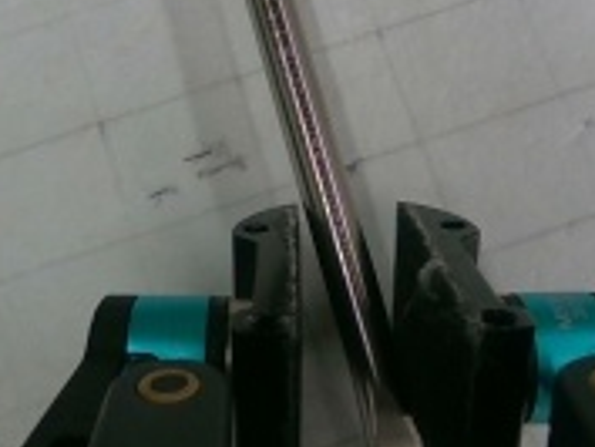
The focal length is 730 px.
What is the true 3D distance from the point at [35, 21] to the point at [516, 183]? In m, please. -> The distance is about 0.082 metres.
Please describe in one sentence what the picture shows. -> The picture shows a shiny metal rod between the black jaws of a gripper with teal parts, above a pale surface marked with grid lines.
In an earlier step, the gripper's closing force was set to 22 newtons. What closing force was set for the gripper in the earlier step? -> 22 newtons
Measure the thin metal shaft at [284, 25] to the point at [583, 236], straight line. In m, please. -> It comes to 0.057 metres.
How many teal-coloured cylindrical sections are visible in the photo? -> Two teal-coloured cylindrical sections are visible.
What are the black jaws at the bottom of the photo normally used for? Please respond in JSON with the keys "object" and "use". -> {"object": "gripper jaws", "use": "grasping and holding objects"}
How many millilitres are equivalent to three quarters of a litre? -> Three quarters of a litre is equivalent to 750 millilitres.
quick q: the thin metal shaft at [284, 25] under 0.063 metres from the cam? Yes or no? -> No
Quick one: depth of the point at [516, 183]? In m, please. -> The depth is 0.114 metres.
